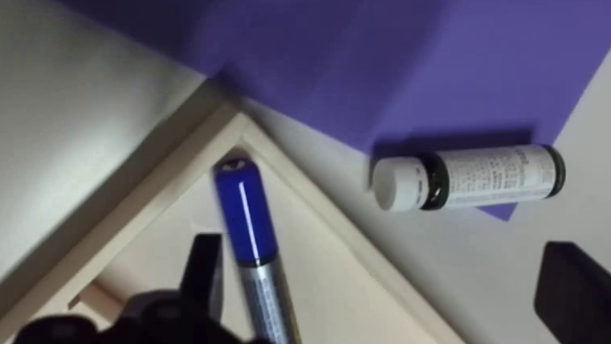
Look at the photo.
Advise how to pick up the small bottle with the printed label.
Grip gently across its labelled middle.
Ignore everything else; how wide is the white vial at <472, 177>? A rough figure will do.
I'd put it at 24 mm.
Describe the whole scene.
A light wooden tray holding a blue-capped marker sits on a pale surface. Beside it, a small bottle with a white cap and a printed label lies on its side, partly over a purple sheet. Dark gripper parts show at the lower edges of the view.
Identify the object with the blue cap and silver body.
It looks like a marker pen.
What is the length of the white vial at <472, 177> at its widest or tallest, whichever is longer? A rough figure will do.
It's 81 mm long.
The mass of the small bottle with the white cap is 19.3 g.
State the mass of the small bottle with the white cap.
19.3 g
